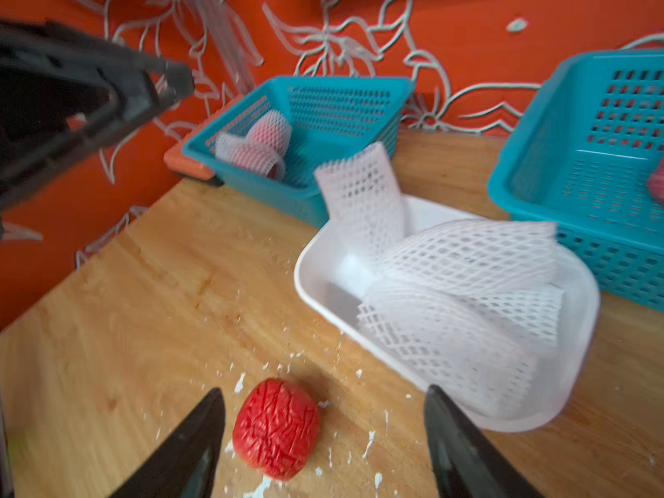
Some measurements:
The depth of the spot at (x=8, y=277) is 51.9cm.
Given the spot at (x=572, y=303) and the spot at (x=392, y=196), the farther one from the lens is the spot at (x=392, y=196).
From the camera's viewpoint, the farther of the spot at (x=438, y=399) and the spot at (x=420, y=114) is the spot at (x=420, y=114).
